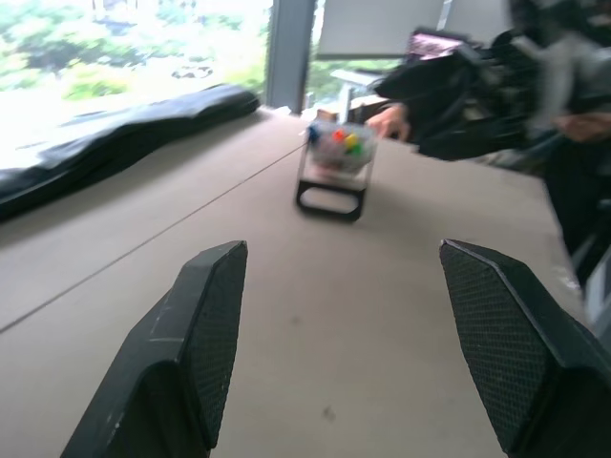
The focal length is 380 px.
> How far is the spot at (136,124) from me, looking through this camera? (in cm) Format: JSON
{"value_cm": 42.7}
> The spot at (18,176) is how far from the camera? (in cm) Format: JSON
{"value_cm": 30.1}
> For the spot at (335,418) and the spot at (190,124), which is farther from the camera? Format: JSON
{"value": "spot at (190,124)"}
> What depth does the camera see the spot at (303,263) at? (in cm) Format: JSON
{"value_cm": 32.1}
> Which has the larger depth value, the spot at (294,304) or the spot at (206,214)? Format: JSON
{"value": "spot at (206,214)"}
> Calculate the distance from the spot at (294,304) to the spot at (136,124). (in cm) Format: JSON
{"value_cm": 29.8}
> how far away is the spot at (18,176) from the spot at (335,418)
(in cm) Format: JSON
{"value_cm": 30.5}
